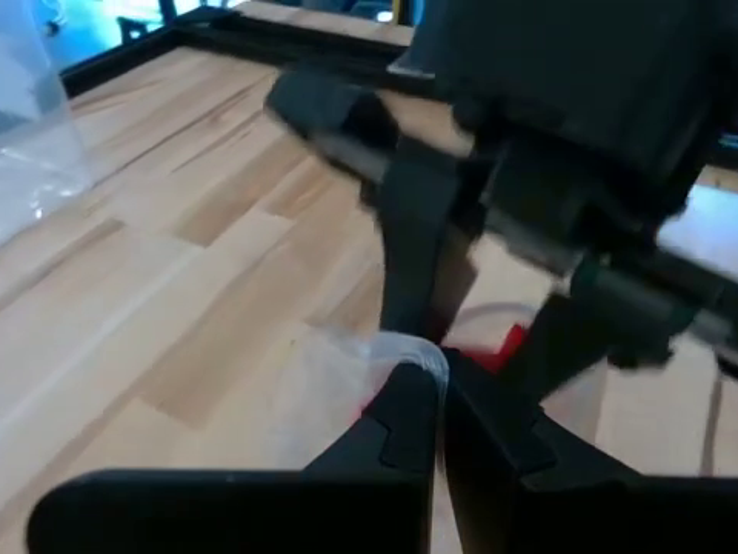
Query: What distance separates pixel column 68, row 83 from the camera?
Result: 20.0 in from the camera.
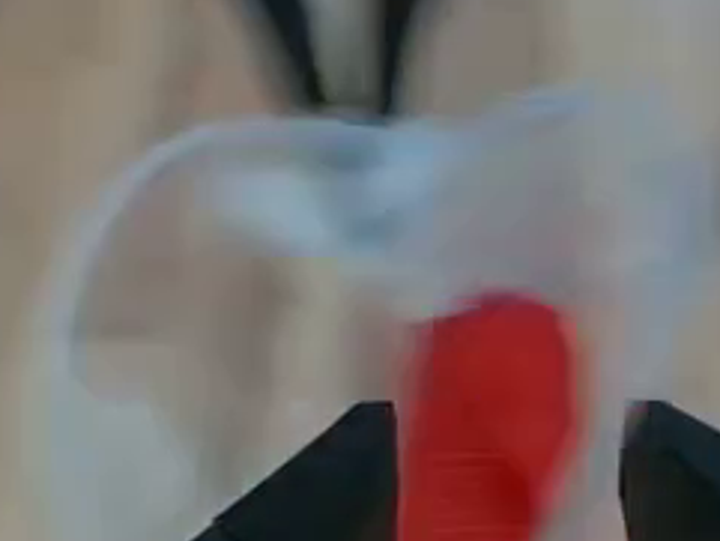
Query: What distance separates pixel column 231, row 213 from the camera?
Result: 13.1 in from the camera.
